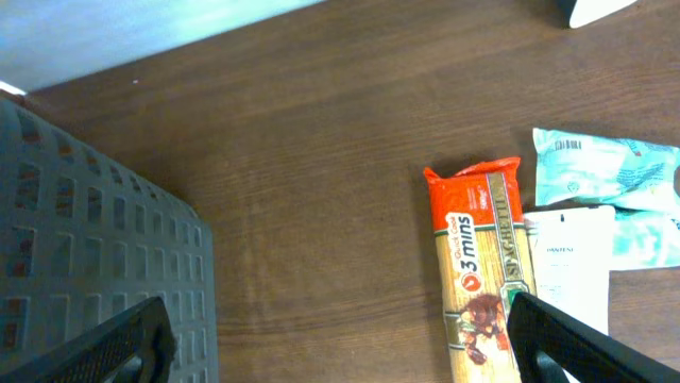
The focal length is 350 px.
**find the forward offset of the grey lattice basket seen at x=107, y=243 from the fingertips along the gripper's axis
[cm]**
12.2

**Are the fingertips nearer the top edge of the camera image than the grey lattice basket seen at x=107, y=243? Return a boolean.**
False

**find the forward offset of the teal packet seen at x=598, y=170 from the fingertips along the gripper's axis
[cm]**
22.6

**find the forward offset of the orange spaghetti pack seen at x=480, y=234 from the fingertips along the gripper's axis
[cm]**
20.2

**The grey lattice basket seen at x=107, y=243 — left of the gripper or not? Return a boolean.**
True

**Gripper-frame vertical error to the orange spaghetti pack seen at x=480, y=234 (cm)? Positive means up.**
-10.5

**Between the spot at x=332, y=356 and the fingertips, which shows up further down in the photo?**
The spot at x=332, y=356

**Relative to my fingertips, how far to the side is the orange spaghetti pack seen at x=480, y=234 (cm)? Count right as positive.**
13.1

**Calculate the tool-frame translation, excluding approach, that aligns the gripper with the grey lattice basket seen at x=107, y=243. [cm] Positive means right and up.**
[-15.8, -6.1]

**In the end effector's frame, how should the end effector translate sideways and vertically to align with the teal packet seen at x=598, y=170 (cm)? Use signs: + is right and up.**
[24.2, -5.0]

